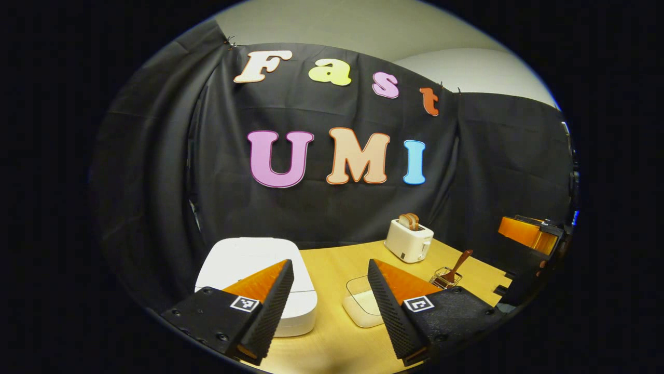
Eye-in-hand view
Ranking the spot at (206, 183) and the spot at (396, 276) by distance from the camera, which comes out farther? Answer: spot at (206, 183)
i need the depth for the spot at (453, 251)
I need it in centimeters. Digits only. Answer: 67.5
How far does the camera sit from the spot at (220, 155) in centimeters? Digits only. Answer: 61.4
